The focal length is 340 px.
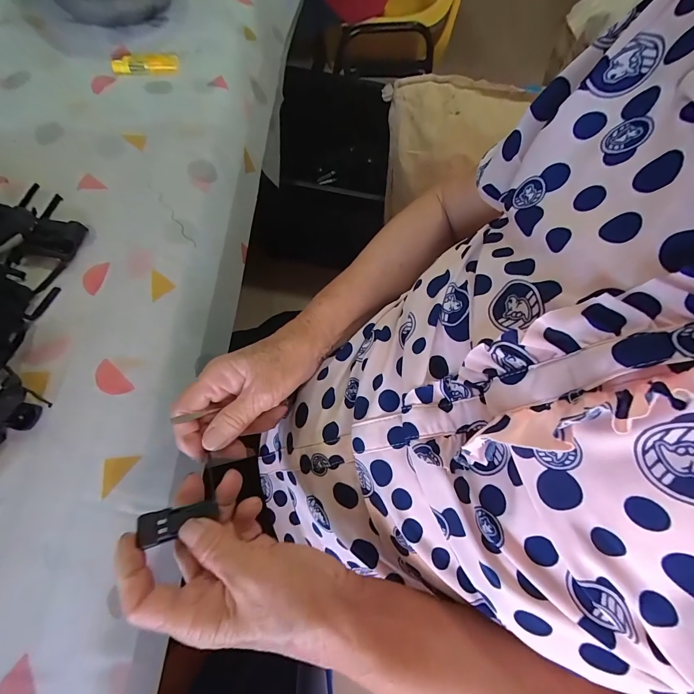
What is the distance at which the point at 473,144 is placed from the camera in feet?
1.809

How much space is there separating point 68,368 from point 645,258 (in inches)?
16.02

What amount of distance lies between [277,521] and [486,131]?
2.063ft

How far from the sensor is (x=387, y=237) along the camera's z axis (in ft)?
1.084

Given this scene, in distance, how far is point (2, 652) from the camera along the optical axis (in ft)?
0.742

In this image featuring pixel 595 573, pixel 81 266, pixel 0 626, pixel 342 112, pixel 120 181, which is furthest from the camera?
pixel 342 112

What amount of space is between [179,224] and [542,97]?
33.8 cm

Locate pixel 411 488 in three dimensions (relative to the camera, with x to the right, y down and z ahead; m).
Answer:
(0.043, 0.094, 0.227)

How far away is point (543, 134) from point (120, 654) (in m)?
0.434

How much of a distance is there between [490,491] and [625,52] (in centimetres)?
24.4

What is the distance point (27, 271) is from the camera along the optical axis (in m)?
0.332

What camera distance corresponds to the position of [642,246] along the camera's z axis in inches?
5.80

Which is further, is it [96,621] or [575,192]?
[96,621]

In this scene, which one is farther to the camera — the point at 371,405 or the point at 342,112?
the point at 342,112

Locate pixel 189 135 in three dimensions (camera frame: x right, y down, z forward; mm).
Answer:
(-183, -246, 397)

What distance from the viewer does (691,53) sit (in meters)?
0.154

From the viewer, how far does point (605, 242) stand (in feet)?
0.524

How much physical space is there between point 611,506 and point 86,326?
1.332ft

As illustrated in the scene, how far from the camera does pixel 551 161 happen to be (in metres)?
0.197

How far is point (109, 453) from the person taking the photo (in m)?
0.276

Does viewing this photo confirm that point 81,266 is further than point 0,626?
Yes

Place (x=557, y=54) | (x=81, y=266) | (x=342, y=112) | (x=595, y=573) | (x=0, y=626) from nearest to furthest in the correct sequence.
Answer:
(x=595, y=573) → (x=0, y=626) → (x=81, y=266) → (x=557, y=54) → (x=342, y=112)

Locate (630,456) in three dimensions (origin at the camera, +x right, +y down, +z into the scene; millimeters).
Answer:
(116, 45, 140)
